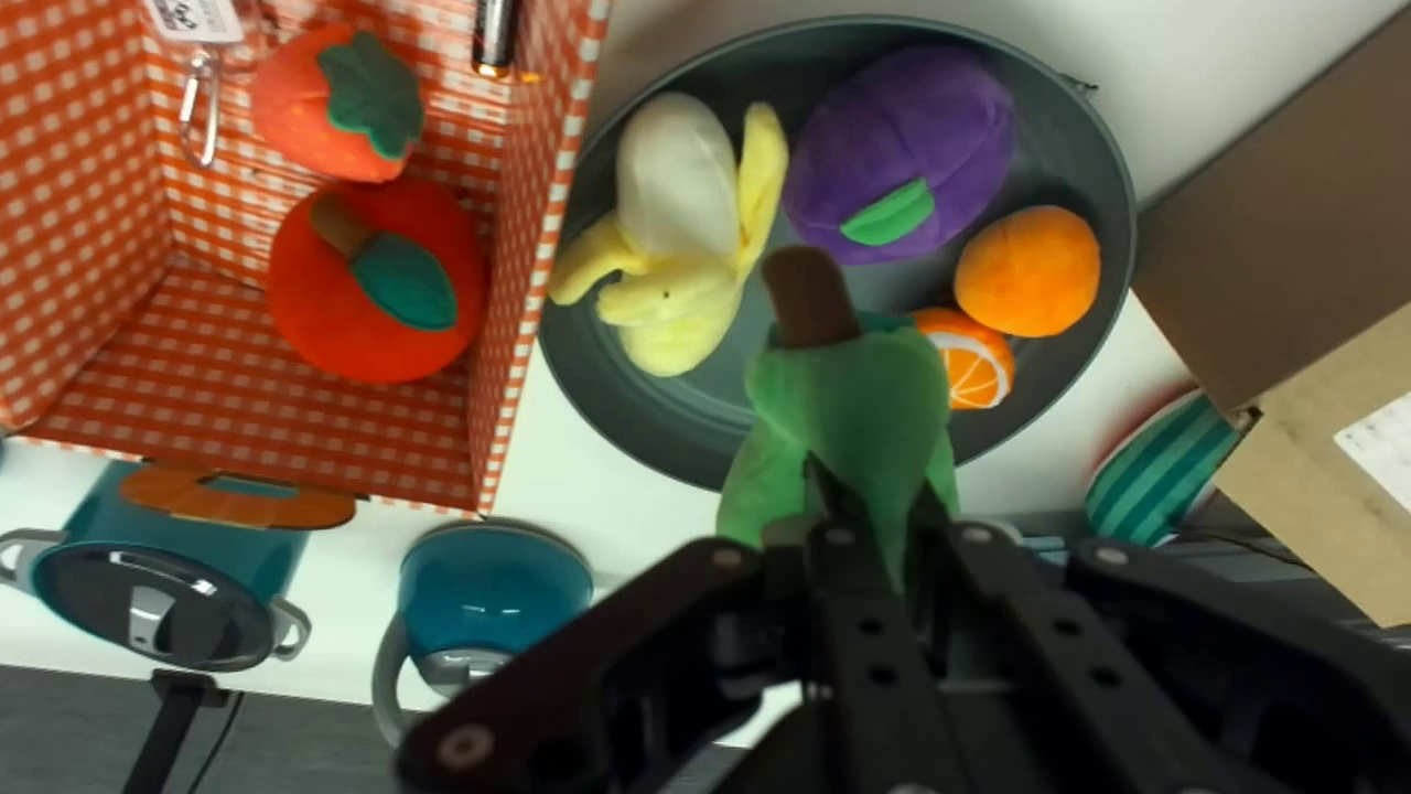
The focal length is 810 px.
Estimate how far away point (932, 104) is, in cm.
26.2
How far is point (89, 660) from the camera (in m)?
0.62
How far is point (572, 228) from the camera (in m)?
0.33
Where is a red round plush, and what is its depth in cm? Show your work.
Position in the image: (345, 334)
Edge pixels: (368, 185), (385, 382)
Size in the image = sqrt((385 - 368)**2 + (382 - 185)**2) = 198 px
Real size ~ 7.1 cm
Distance = focal length * real size / size in the image = 810 * 7.1 / 198 = 29.0 cm
